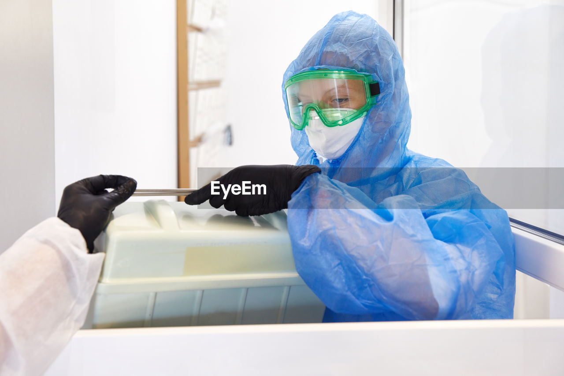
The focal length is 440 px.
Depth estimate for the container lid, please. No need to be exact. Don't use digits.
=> Twenty-five inches.
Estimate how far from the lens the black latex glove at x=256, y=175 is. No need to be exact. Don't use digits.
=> Twenty-eight inches.
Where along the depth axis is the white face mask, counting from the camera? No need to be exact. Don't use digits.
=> Thirty-five inches.
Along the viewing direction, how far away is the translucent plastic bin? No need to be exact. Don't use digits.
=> Twenty-five inches.
